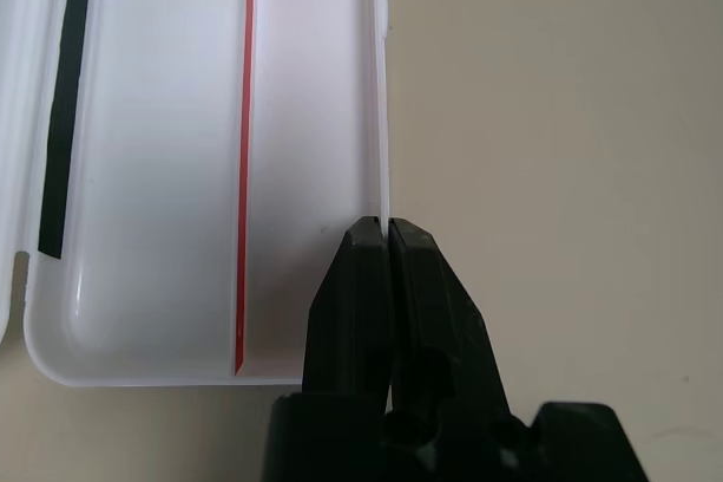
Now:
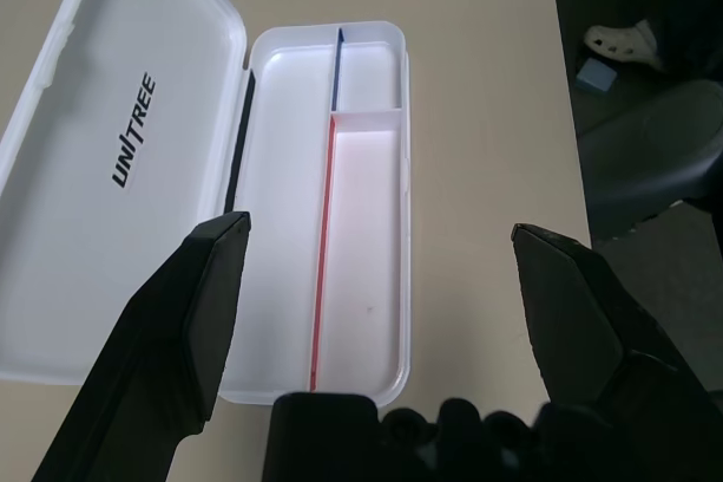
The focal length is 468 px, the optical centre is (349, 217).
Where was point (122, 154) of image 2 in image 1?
out of view
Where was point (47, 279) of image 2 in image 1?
out of view
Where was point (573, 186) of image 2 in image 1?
out of view
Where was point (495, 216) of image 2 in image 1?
[704, 227]
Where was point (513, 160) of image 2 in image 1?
out of view
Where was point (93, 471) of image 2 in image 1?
on the gripper
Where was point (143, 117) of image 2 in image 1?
out of view
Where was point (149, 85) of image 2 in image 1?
out of view
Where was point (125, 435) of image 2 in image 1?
on the gripper
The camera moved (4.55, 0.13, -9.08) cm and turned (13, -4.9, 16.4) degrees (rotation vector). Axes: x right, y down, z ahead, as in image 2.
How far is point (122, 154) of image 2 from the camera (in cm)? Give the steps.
Same point in image 1: out of view, so can't triangulate
Depth ≈ 18.5 cm
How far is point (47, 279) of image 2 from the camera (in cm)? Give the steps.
Same point in image 1: out of view, so can't triangulate
Depth ≈ 15.1 cm
